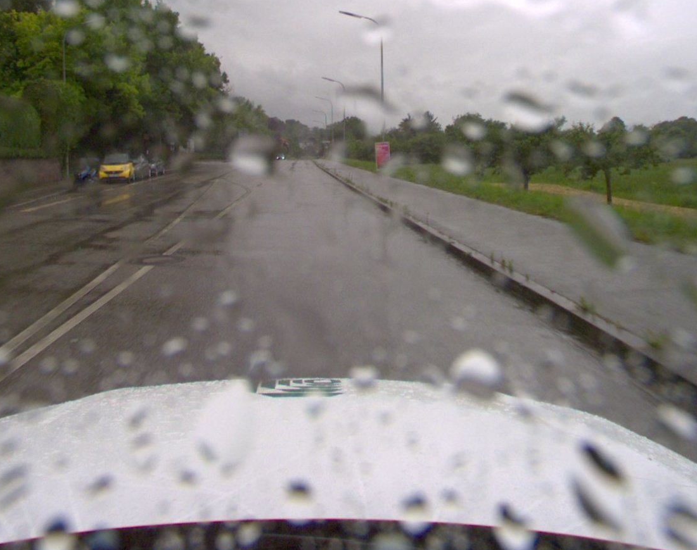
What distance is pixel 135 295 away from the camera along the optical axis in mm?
6462

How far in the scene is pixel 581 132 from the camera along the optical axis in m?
35.1

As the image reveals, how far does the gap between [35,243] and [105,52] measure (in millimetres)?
27887

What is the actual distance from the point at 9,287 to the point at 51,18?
35.1 m

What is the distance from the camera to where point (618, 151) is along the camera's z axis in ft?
111

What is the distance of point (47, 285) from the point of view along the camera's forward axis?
275 inches

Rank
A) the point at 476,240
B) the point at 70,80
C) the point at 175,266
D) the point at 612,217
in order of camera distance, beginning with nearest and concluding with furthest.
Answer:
the point at 175,266 < the point at 476,240 < the point at 612,217 < the point at 70,80

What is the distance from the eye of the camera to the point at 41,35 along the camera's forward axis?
102 feet

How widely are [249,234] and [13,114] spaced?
55.6 ft

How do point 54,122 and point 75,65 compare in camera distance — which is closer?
point 54,122

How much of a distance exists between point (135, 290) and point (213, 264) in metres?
1.69

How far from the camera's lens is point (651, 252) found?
7.97 meters

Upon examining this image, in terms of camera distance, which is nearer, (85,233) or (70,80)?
(85,233)

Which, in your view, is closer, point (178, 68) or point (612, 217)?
point (612, 217)

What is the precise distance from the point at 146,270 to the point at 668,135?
34042 mm

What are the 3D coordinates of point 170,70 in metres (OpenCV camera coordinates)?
(-13.53, -14.98, 43.18)

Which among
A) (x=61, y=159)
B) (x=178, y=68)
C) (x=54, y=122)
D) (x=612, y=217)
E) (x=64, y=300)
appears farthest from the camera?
(x=178, y=68)

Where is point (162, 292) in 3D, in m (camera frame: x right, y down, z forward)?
(-2.10, 0.18, 6.83)

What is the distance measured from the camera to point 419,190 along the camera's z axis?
1929 cm

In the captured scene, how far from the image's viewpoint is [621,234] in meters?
9.33

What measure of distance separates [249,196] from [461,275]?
12765 millimetres

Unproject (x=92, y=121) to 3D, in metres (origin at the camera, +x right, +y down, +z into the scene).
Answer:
(-19.39, -11.17, 43.27)

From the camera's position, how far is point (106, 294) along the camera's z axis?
6.52 meters
